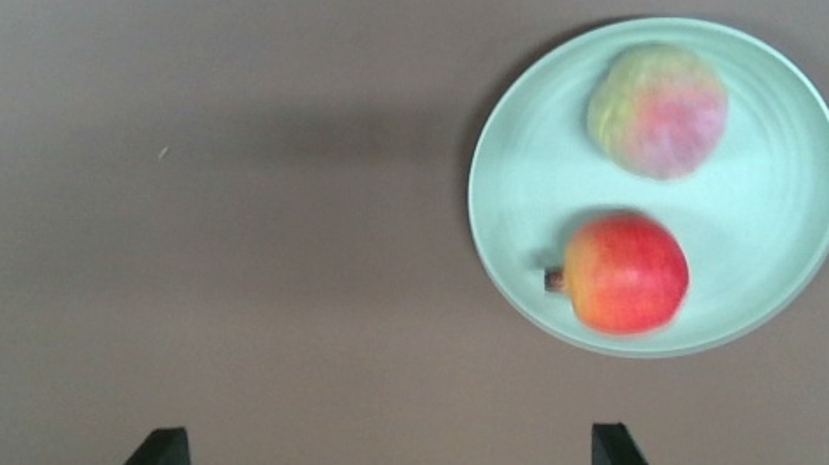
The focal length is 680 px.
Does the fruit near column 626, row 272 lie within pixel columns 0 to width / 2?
No
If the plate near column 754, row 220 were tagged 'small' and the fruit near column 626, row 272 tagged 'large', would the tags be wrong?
Yes
